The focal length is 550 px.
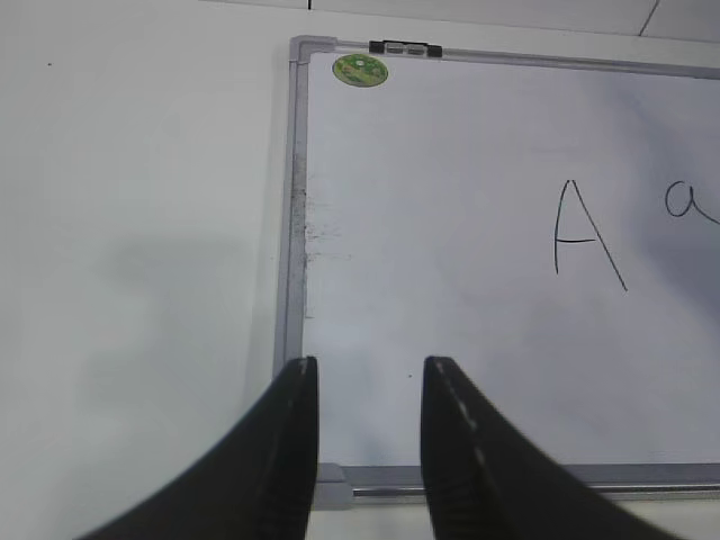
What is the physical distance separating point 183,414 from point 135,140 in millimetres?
249

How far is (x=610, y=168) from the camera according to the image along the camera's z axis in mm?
500

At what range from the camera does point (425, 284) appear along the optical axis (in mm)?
397

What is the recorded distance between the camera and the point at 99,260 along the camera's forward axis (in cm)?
38.5

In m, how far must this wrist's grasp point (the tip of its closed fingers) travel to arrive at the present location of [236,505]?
0.056

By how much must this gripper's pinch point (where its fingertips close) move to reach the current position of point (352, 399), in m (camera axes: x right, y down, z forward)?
(-0.007, 0.055, 0.218)

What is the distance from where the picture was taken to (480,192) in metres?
0.462

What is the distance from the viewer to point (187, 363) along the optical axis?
34.4 centimetres

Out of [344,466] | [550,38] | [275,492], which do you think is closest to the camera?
[275,492]

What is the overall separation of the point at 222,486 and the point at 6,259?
37.8 centimetres

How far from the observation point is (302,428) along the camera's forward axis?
93 mm

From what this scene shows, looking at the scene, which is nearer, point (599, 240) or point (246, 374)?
point (246, 374)

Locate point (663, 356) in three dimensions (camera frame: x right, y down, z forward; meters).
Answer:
(0.207, 0.072, 0.382)

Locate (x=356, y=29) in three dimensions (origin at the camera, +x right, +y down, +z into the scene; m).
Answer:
(-0.004, -0.242, 0.608)

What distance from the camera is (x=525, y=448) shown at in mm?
83

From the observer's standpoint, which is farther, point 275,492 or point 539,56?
point 539,56

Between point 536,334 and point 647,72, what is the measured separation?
1.278ft

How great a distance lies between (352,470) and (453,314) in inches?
5.00

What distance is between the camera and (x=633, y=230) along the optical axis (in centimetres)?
45.3

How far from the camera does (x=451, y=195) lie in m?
0.457

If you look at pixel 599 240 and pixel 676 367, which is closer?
pixel 676 367

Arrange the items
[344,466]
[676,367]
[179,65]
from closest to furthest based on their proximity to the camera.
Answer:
[344,466]
[676,367]
[179,65]

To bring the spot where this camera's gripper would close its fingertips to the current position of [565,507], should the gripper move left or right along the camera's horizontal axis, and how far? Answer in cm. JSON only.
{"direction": "right", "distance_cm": 2.2}

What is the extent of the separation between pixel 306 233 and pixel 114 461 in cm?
19.4

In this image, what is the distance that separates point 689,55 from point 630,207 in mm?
303

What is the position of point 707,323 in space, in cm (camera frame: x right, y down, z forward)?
(25.0, 5.2, 40.3)

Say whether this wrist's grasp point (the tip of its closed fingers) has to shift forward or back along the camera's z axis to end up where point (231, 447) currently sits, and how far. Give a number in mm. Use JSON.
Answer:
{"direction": "back", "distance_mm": 38}
